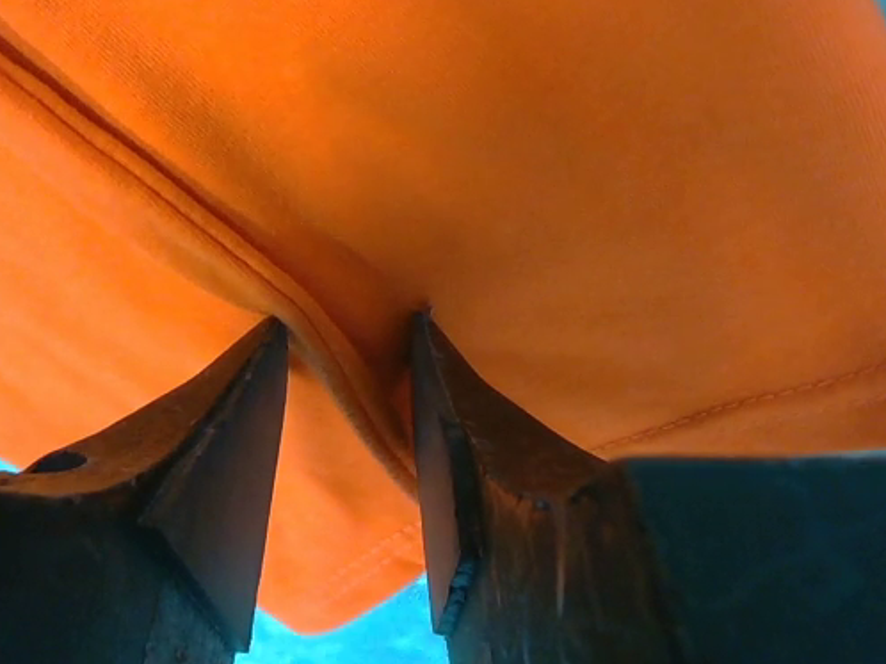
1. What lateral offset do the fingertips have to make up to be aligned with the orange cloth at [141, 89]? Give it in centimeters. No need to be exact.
3 centimetres to the left
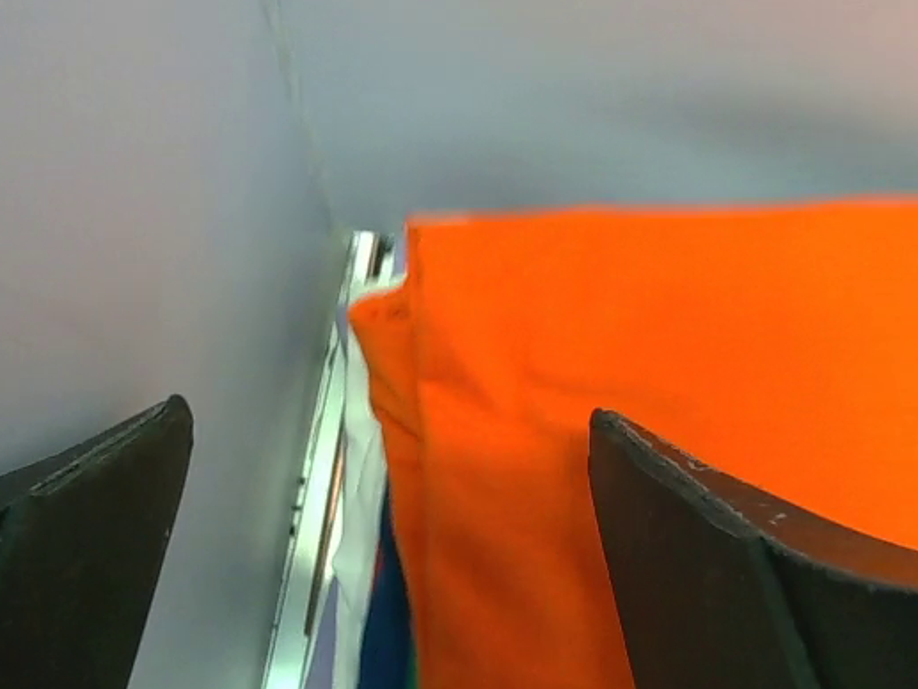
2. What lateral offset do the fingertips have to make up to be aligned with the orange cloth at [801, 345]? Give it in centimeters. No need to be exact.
12 centimetres to the right
